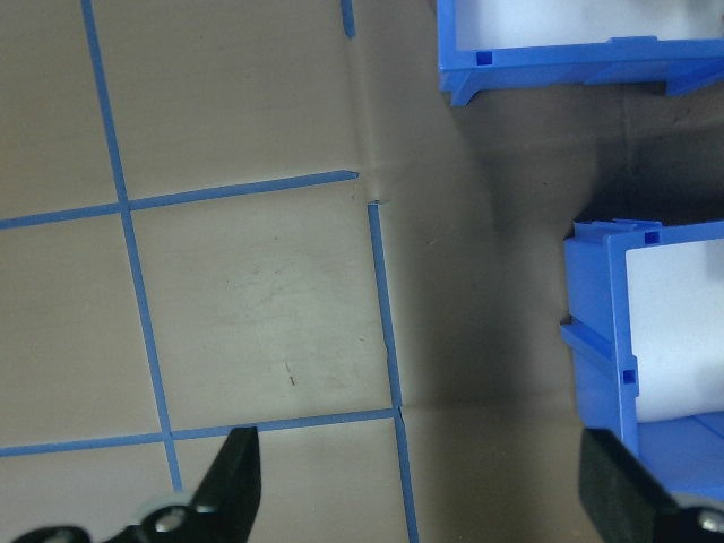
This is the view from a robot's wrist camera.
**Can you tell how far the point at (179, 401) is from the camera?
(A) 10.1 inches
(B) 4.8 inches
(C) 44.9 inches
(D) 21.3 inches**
(D)

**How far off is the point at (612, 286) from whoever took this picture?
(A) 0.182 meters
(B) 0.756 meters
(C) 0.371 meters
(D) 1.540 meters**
(C)

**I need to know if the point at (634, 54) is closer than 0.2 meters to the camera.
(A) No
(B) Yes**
(A)

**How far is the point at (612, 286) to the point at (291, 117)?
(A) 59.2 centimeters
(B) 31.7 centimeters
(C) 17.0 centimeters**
(B)

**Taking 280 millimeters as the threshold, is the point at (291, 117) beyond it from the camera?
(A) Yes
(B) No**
(A)

